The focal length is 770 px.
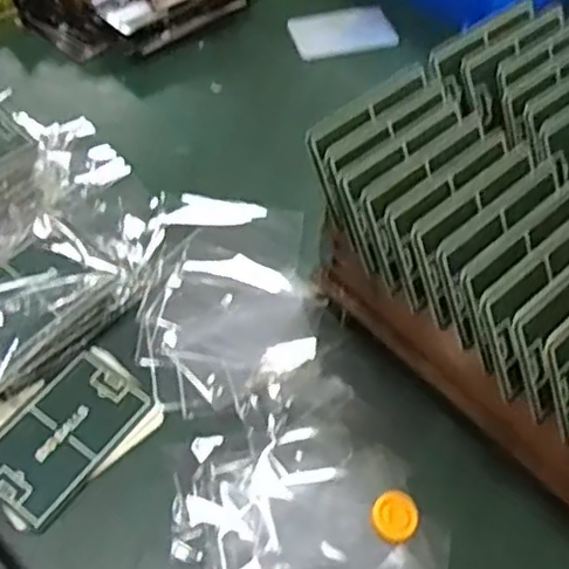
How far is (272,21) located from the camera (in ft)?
1.90

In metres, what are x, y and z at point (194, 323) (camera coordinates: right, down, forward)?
(-0.050, 0.022, 0.423)

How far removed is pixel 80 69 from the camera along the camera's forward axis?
556 mm

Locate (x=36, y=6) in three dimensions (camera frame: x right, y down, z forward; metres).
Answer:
(-0.191, -0.215, 0.578)

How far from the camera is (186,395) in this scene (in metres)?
0.40

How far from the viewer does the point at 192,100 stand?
532mm

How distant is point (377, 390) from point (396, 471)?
0.147ft

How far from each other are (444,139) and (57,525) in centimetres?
25.6

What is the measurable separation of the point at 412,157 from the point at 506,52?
0.10 metres

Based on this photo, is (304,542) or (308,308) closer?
(304,542)

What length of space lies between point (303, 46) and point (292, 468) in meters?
0.33

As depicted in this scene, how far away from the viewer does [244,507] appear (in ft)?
1.17

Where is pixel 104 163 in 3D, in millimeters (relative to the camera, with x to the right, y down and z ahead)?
(-115, -77, 482)

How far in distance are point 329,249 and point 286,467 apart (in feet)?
0.37

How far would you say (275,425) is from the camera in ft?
1.25

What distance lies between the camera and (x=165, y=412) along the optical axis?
0.39m

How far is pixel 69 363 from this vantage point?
40.2 cm

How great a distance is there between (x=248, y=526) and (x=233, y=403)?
0.07 metres

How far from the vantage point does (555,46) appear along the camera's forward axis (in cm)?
40.7

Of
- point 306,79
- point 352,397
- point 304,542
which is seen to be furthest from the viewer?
point 306,79

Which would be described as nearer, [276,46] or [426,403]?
[426,403]

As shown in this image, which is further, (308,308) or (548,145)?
(308,308)

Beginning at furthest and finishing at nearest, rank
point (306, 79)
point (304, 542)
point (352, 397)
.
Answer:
point (306, 79) > point (352, 397) > point (304, 542)
